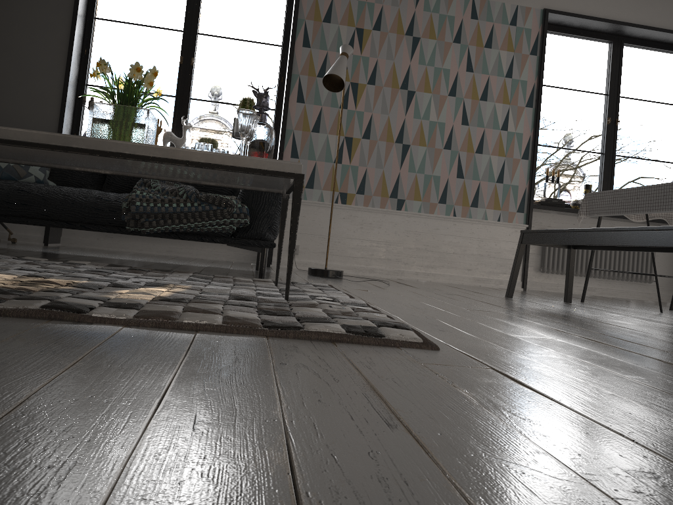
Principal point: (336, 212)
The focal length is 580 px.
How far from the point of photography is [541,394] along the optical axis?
1.03m

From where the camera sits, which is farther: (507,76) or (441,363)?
(507,76)

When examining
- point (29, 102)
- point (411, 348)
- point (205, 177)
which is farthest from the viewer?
point (29, 102)

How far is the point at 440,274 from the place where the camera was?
16.9ft

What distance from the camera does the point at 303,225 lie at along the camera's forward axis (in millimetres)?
5007

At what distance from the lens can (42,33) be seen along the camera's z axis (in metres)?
4.75

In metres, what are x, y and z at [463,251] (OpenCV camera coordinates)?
(1.14, 0.35, 5.22)

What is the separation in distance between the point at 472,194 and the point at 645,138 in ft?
132

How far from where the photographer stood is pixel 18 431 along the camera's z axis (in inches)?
23.8

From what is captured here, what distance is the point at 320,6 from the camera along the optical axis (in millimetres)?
5117

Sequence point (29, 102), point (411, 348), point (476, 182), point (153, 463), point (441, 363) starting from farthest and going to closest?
1. point (476, 182)
2. point (29, 102)
3. point (411, 348)
4. point (441, 363)
5. point (153, 463)

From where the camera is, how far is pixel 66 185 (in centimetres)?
366

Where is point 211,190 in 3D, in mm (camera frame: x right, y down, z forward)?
(-814, -145, 3780)

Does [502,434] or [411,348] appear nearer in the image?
[502,434]

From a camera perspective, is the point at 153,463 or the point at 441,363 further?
the point at 441,363

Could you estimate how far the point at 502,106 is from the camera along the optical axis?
5.34 meters

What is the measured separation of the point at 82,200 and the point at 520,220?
375cm

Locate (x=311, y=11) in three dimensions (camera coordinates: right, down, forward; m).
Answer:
(-0.22, -1.77, 5.10)

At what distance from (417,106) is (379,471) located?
482cm

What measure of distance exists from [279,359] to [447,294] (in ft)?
8.48

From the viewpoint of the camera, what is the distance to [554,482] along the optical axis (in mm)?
607

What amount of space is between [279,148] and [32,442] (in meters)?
4.47

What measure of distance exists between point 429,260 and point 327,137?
4.62 feet
